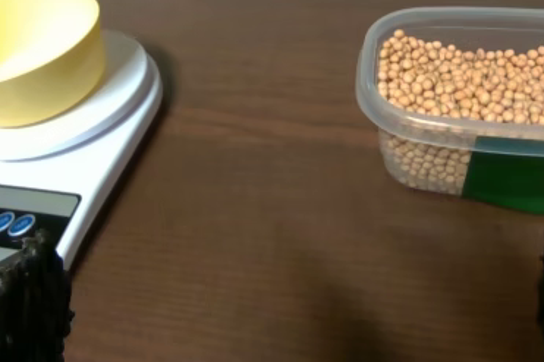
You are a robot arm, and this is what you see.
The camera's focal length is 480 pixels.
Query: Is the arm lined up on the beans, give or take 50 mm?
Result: no
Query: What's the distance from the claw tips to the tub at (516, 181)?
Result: 201 mm
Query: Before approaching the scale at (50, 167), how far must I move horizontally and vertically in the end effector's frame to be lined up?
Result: left 157 mm, then down 87 mm
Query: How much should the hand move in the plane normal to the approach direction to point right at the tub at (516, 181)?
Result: right 119 mm, then down 69 mm
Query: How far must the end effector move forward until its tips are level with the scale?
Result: 186 mm
